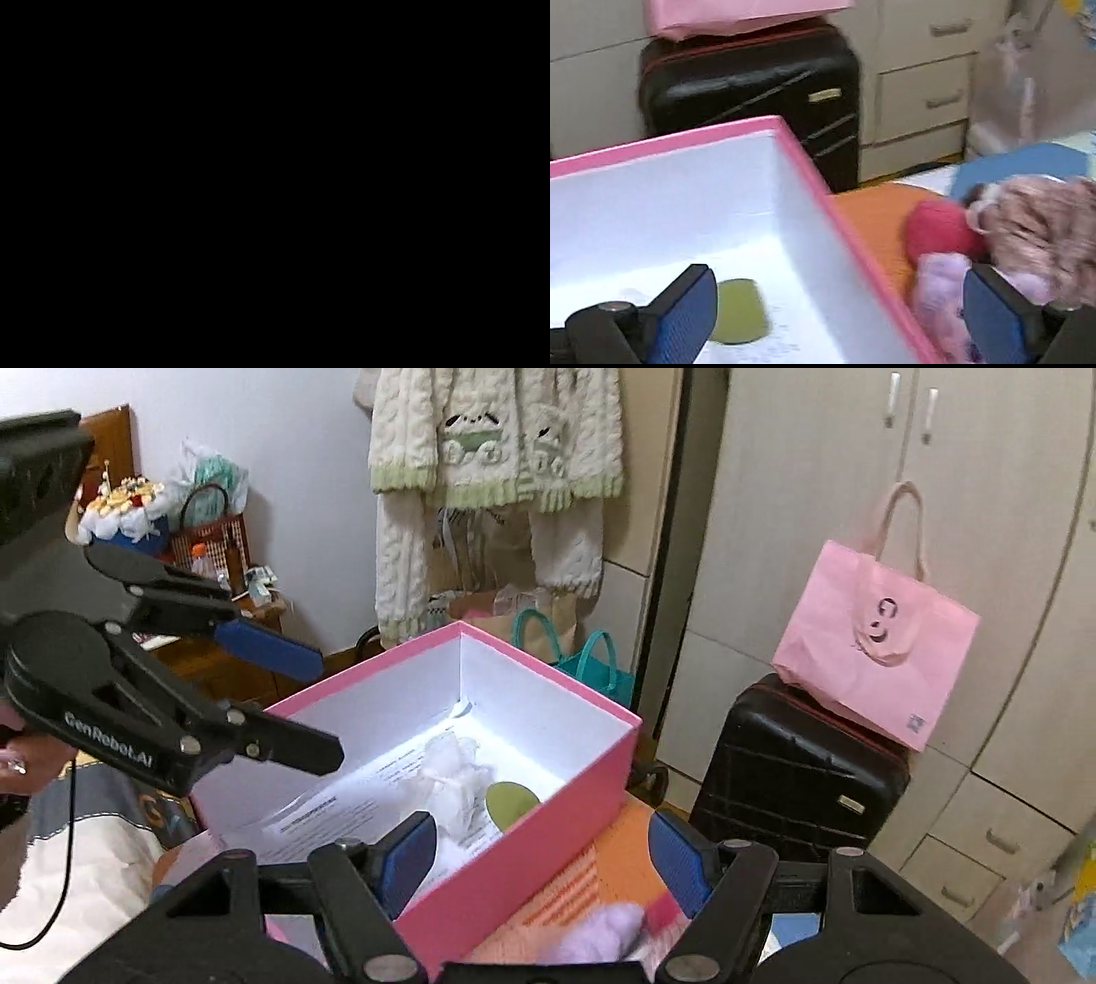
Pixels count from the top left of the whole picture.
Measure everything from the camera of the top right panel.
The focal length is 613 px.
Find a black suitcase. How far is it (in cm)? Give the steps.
Pixel: (750, 97)
Edge pixels: (639, 106), (860, 106)
Apparent size = 860 − 639 = 221 px
Real size ≈ 35.1 cm
Depth = focal length × real size / apparent size = 613 × 35.1 / 221 = 97.4 cm
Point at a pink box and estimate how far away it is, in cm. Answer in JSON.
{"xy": [632, 154], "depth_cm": 35.3}
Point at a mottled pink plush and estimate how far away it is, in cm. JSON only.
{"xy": [1055, 219], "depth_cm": 35.0}
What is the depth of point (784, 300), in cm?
39.3
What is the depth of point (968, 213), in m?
0.41
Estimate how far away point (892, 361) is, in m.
0.28
